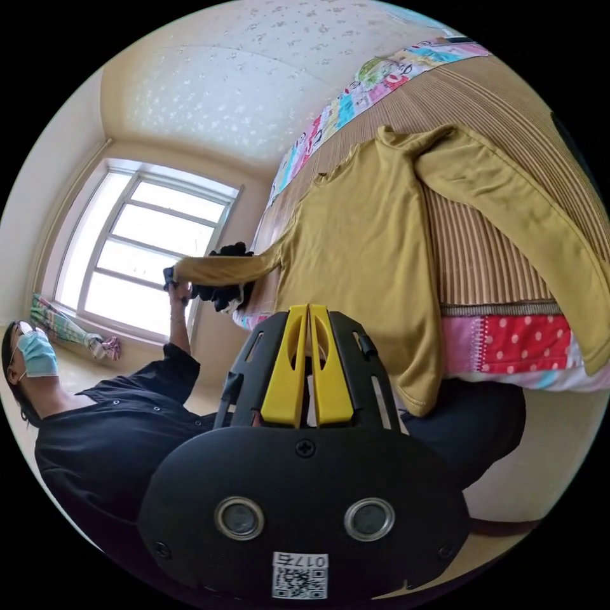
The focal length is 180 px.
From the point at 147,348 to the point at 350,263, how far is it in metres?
2.02

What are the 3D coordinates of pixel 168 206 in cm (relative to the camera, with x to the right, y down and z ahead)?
(-151.9, -117.6, 144.3)

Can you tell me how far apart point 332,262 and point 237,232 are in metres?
1.73

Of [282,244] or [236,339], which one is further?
[236,339]

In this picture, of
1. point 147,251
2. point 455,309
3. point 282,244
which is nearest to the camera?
point 455,309

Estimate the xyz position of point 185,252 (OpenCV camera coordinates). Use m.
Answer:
(-1.249, -0.627, 1.590)

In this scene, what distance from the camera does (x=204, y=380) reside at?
1.56 m

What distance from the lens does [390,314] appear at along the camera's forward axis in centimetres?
21.6

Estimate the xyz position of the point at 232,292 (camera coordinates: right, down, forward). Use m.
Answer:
(-0.367, -0.098, 0.875)

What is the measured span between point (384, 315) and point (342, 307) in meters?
0.09

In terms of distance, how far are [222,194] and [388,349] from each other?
7.553 feet

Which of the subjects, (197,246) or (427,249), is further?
(197,246)

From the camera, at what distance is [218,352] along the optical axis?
63.78 inches

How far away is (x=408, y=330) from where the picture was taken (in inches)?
7.39

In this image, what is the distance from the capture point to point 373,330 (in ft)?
0.77

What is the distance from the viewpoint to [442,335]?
0.521 feet

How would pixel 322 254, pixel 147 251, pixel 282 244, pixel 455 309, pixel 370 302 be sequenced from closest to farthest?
pixel 455 309 < pixel 370 302 < pixel 322 254 < pixel 282 244 < pixel 147 251

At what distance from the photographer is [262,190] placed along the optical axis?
176.8 cm

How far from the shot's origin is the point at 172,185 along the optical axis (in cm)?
140.6

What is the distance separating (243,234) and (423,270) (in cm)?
191.1

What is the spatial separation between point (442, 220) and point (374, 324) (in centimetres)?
17.6

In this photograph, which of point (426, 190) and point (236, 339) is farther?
point (236, 339)

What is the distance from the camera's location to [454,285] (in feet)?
0.51
